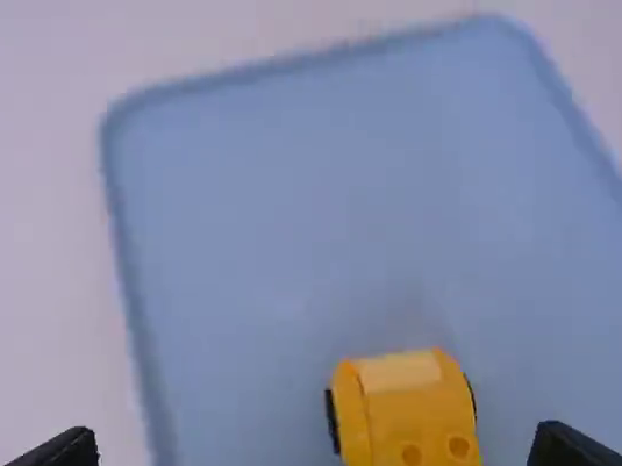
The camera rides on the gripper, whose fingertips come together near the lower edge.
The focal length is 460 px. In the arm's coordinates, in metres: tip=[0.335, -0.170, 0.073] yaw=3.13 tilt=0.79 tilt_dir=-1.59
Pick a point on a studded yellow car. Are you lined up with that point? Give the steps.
Studded yellow car: at (400, 409)
Spot straight below the gripper: (317, 447)
Gap right in the image ≈ 0.028 m
Gap up in the image ≈ 0.012 m
Image right, in the arm's axes = (cos(yaw), sin(yaw)) = (cos(3.13), sin(3.13)) = (-1.000, 0.012)
Image up, in the arm's axes = (-sin(yaw), cos(yaw)) = (-0.012, -1.000)
Move = gap right × image right + gap up × image up = 0.028 × (-1.000, 0.012) + 0.012 × (-0.012, -1.000) = (-0.028, -0.012) m
Target = tip + move = (0.335, -0.170) + (-0.028, -0.012) = (0.307, -0.182) m
Distance to move = √((-0.028)² + (-0.012)²) = 0.030 m
Lined up (within 0.02 m)? 0.030 ≥ 0.02, so no
